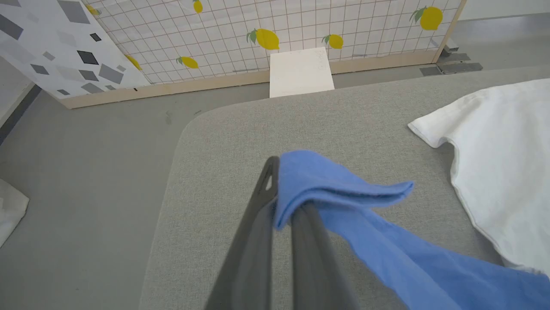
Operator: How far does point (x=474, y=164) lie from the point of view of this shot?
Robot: 10.6 inches
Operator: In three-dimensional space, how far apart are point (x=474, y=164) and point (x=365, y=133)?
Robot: 5.7 inches
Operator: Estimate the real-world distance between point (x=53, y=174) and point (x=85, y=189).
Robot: 9.7 inches
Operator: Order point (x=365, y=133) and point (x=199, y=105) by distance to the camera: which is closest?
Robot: point (x=365, y=133)
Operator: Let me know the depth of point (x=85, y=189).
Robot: 32.6 inches
